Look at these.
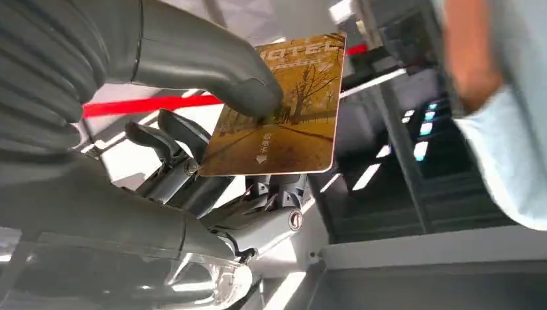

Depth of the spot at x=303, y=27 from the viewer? Somewhere near 1087 mm.
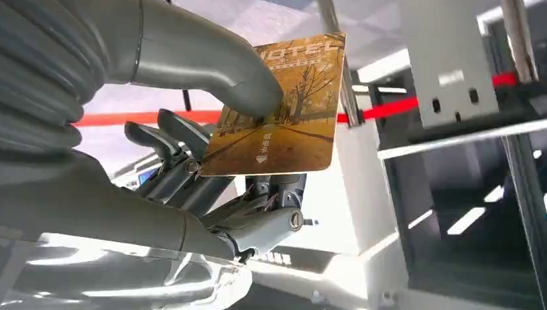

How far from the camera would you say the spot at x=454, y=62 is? I'd say 874 mm.
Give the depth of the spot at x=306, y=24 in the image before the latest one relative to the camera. Close to 1082 mm.
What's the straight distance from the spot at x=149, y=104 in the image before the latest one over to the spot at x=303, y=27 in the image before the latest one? That's roughly 630 mm.
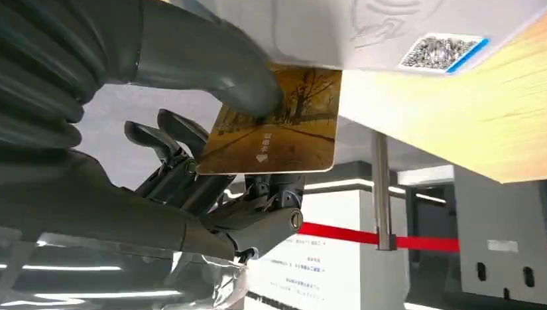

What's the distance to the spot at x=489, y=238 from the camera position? 815 mm.
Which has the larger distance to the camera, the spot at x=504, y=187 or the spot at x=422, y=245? That would be the spot at x=422, y=245.
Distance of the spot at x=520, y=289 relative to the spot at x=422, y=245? Estimated: 425 mm.
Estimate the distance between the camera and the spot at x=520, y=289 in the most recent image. 743 mm from the camera.
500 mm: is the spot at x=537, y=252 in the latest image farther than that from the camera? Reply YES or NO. YES
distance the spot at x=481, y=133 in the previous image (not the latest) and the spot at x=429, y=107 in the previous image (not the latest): They're about 166 mm apart.
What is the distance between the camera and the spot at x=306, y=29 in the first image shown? Depth: 1084 mm.
